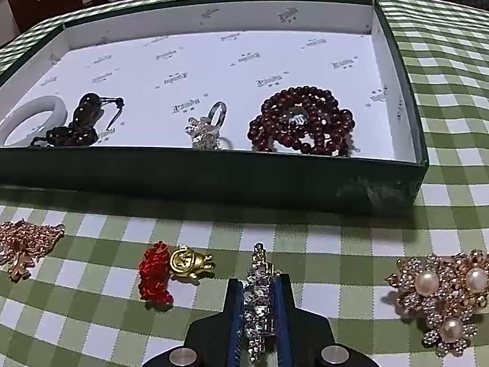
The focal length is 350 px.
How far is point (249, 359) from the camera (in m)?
0.118
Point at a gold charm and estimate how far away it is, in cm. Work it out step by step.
Pixel: (190, 264)
Endpoints: (170, 256), (211, 272)
Apparent span = √((211 - 170)² + (272 - 256)²) = 44 px
True span ≈ 1.9 cm
Depth = focal length · true span / apparent span = 350 · 1.9 / 44 = 15.1 cm
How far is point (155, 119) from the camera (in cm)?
21.4
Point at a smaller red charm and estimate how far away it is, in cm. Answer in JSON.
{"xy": [156, 262], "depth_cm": 13.7}
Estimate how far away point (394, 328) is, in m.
0.120
